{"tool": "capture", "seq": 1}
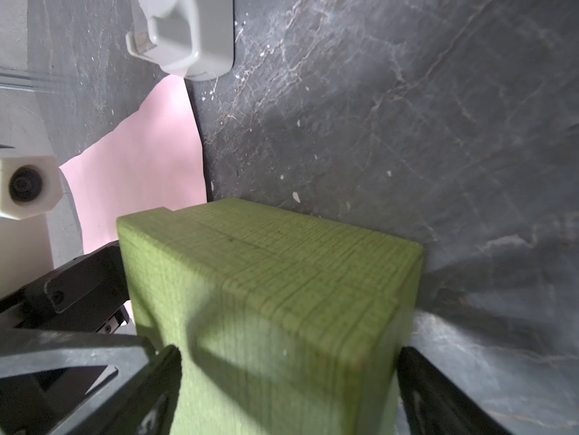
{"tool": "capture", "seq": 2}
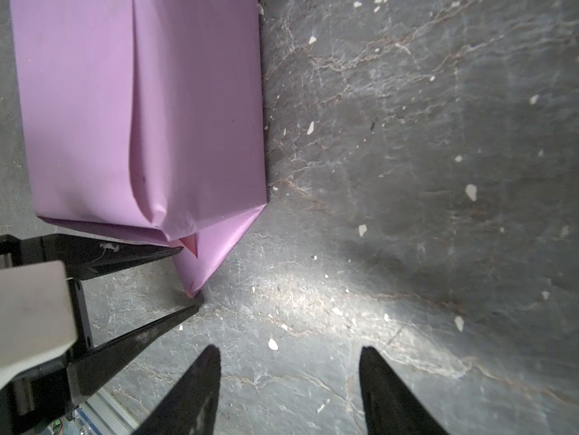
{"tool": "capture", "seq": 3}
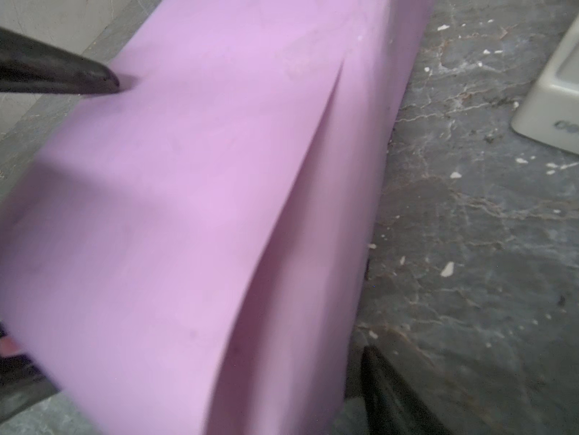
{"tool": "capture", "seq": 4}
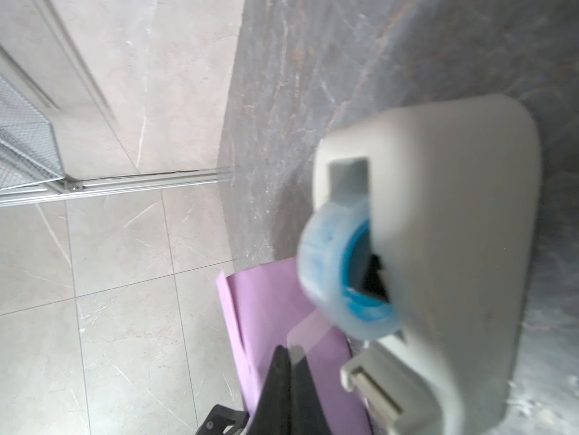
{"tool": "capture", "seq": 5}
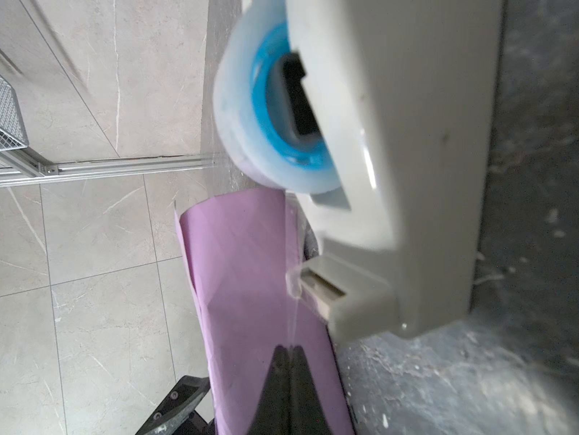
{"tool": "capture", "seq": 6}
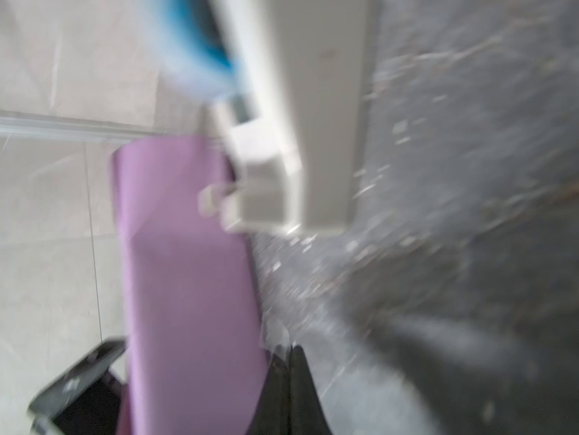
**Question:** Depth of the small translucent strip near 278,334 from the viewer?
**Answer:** About 6.1 in.

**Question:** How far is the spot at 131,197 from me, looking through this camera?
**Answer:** About 5.9 in.

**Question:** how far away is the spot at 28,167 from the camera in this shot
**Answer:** About 24.7 in.

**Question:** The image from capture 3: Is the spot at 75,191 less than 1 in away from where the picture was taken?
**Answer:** No.

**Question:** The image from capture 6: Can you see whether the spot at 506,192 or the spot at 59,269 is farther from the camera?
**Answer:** The spot at 59,269.

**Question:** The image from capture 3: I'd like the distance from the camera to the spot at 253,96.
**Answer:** About 2.6 in.

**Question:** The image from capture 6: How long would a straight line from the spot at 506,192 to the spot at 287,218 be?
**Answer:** About 2.3 in.

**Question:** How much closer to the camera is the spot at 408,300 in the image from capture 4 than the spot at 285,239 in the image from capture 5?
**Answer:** 3.5 in.

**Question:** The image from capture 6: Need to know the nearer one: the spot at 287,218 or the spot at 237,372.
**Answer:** The spot at 287,218.

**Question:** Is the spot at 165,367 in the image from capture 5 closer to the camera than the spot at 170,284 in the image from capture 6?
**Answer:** No.

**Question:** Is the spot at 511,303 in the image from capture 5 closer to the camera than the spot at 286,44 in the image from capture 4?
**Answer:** Yes.

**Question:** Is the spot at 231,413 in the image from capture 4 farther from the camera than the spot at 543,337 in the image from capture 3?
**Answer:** Yes.

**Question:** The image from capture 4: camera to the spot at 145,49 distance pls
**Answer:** About 14.1 in.

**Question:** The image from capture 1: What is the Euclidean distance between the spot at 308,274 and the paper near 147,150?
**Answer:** About 9.7 in.

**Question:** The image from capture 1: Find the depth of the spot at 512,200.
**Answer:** About 3.2 in.

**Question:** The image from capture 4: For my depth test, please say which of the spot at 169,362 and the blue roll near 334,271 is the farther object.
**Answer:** The spot at 169,362.

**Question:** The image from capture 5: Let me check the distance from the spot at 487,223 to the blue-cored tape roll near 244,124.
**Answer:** About 2.8 in.

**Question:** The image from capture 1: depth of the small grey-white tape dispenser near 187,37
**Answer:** About 5.2 in.

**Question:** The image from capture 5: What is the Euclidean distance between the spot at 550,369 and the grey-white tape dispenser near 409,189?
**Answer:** About 2.2 in.

